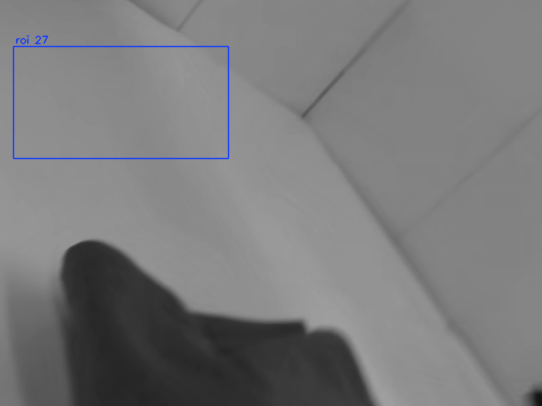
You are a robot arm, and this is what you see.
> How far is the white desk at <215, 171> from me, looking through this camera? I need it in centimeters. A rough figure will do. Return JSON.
{"estimate_cm": 65}
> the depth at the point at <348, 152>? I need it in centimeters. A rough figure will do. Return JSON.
{"estimate_cm": 118}
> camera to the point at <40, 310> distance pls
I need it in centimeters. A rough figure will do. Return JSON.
{"estimate_cm": 30}
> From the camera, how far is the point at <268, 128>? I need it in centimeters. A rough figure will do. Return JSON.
{"estimate_cm": 98}
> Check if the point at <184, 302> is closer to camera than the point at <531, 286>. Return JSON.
{"estimate": true}
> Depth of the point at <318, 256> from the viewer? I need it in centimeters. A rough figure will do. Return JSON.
{"estimate_cm": 70}
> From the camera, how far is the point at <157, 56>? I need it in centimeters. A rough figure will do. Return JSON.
{"estimate_cm": 80}
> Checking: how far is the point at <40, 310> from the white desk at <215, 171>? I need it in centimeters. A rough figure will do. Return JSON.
{"estimate_cm": 36}
